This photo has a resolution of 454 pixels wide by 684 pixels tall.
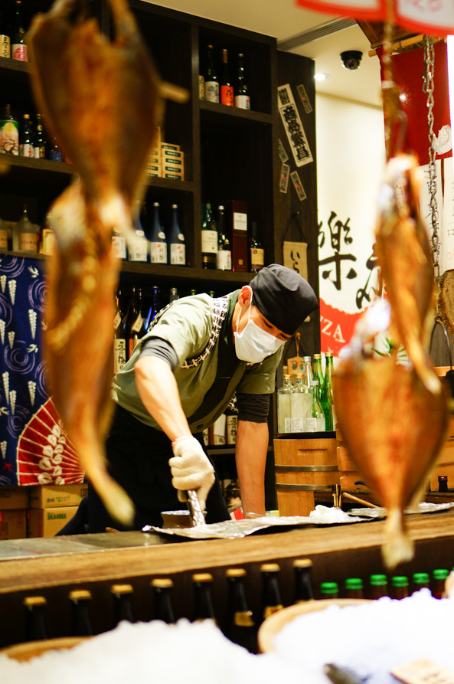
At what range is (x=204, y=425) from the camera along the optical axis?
272 centimetres

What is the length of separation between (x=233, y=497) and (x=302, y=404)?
0.71m

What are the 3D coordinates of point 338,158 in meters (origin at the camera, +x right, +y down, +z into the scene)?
(0.82, -1.34, 5.34)

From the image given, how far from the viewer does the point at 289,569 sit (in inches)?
49.9

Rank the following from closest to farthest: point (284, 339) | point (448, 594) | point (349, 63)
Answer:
point (448, 594) → point (284, 339) → point (349, 63)

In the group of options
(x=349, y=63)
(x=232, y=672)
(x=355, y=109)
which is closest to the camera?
(x=232, y=672)

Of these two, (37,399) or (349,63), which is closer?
(37,399)

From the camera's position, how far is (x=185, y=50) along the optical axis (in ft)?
12.6

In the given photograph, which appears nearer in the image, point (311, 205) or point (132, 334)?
point (132, 334)

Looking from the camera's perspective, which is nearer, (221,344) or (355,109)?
(221,344)

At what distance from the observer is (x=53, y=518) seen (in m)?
3.29

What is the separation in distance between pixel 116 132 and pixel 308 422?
3.32 meters

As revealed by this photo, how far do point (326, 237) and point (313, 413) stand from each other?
6.36 ft

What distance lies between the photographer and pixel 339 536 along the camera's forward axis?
1429 mm

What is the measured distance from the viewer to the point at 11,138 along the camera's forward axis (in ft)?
10.9

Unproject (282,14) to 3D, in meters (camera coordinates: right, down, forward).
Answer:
(0.30, -1.74, 3.87)

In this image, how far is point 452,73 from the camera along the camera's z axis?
184 cm

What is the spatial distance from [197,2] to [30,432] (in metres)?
2.29

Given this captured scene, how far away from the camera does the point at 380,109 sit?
18.4 ft

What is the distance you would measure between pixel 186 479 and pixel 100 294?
58.8 inches

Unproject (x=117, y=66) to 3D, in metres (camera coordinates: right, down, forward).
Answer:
(-0.05, -0.13, 0.34)

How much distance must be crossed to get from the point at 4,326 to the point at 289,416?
4.82ft

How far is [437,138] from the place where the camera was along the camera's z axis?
2705 millimetres
